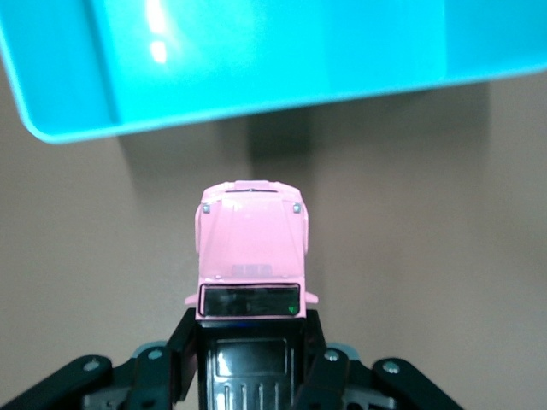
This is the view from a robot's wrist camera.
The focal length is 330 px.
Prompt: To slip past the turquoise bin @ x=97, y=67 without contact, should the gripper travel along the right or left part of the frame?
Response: Right

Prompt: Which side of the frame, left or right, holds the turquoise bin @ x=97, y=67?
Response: Left

